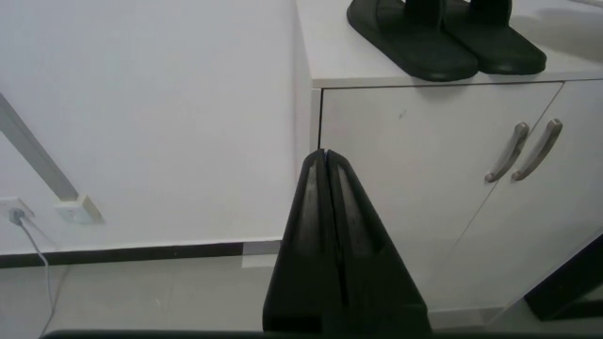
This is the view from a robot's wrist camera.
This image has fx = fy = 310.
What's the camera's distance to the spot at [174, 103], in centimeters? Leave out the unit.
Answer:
66.0
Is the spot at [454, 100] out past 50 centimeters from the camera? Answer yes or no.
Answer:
No
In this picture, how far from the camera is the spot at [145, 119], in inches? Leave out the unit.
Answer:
26.8
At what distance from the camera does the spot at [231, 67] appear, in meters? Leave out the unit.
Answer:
0.616
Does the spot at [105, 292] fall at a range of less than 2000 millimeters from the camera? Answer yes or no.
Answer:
Yes
